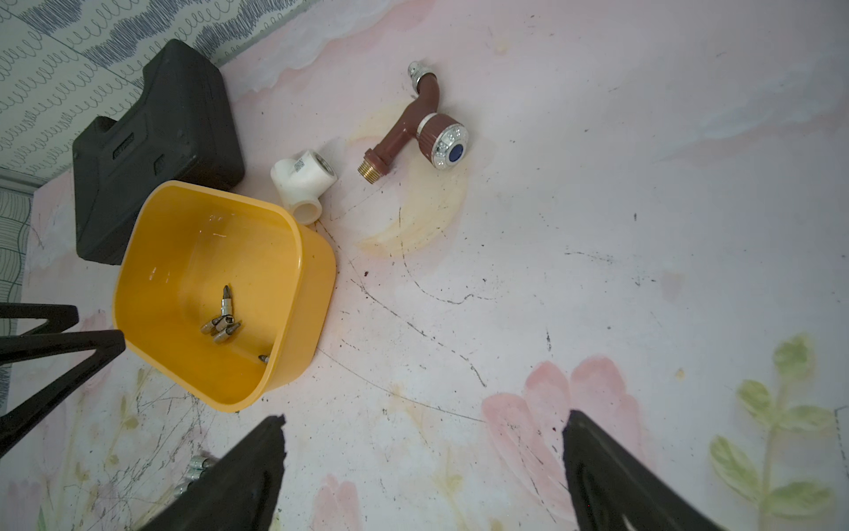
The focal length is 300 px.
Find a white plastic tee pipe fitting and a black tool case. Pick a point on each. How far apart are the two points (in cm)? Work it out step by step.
White plastic tee pipe fitting: pixel (302, 178), depth ≈ 28.9 cm
Black tool case: pixel (172, 139), depth ≈ 32.9 cm
Offset across the image ≈ 16.8 cm
Depth offset = 32.9 − 28.9 = 4.0 cm
Straight-line distance = √(offset across the image² + depth offset²) = √(16.8² + 4.0²) = 17.3 cm
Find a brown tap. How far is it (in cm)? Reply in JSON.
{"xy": [440, 133], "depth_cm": 23.8}
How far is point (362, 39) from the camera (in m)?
0.338
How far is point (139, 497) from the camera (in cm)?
35.0
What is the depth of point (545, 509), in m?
0.205
